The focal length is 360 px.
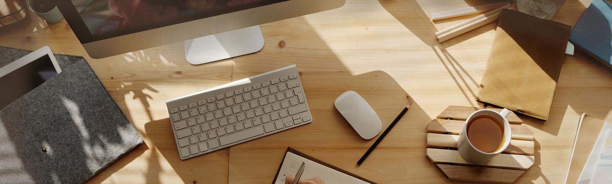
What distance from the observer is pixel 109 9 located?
23.0 inches

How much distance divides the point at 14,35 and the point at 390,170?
0.88 meters

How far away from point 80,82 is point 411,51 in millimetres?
711

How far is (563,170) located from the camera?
68 cm

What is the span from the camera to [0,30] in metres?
0.80

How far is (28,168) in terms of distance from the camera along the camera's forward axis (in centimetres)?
66

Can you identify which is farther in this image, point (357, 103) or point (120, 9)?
point (357, 103)

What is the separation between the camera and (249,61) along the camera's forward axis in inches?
30.8

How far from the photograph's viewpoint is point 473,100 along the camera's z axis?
74 cm

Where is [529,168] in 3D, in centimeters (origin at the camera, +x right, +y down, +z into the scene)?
(43, 15, 68)

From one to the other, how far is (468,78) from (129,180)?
2.37 feet

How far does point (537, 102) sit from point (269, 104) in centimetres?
54

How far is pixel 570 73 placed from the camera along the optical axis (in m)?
0.76

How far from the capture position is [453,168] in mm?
668

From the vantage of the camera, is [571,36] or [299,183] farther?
[571,36]

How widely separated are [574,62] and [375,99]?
0.44m

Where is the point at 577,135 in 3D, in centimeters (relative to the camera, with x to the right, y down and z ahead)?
(53, 9, 70)

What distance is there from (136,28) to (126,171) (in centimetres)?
28

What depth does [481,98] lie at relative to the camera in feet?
2.40

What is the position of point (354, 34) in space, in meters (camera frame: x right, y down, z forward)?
(0.11, -0.13, 0.82)
